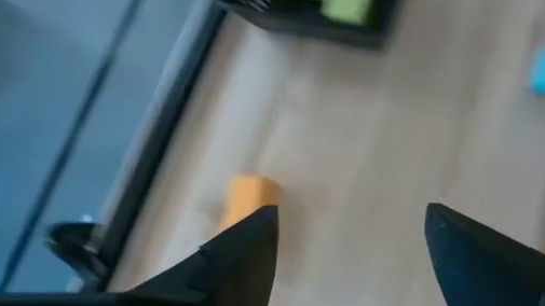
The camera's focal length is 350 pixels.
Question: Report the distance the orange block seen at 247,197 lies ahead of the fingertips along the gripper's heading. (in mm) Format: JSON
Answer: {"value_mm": 156}

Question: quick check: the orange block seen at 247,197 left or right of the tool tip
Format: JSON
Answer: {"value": "left"}

